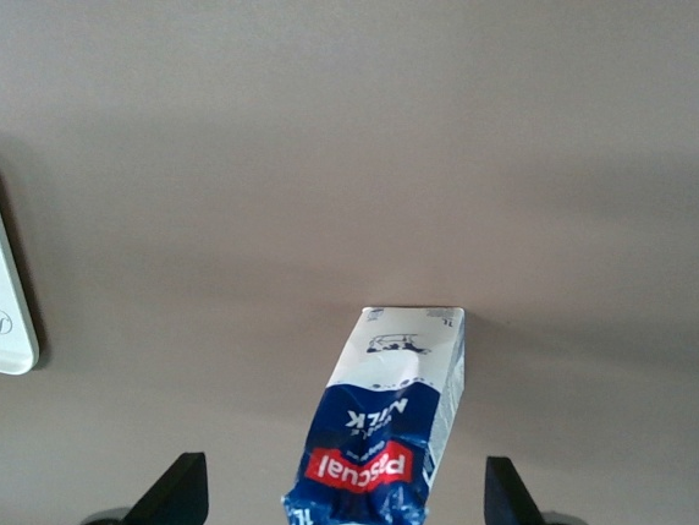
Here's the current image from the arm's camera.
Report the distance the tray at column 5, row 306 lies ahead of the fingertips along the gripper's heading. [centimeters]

about 27.8 cm

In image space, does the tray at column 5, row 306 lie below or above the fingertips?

above

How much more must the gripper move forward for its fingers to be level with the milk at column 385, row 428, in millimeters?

about 52 mm

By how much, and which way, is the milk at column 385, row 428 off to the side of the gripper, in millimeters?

right 13 mm

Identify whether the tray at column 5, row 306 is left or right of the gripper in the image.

left

